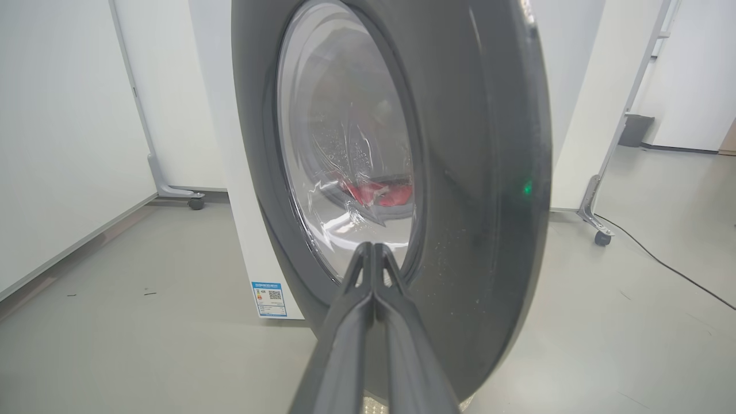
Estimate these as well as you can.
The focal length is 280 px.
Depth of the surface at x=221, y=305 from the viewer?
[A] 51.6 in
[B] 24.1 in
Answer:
[B] 24.1 in
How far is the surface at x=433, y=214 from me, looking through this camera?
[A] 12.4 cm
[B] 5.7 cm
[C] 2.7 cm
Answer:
[A] 12.4 cm
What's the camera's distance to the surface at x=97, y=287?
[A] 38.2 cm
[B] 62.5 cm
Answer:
[B] 62.5 cm
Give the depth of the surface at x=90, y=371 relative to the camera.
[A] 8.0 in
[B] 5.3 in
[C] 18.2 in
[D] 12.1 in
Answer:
[C] 18.2 in
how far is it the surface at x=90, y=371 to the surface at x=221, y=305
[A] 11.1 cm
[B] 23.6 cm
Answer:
[B] 23.6 cm
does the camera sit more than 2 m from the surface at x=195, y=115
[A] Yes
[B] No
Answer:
[B] No
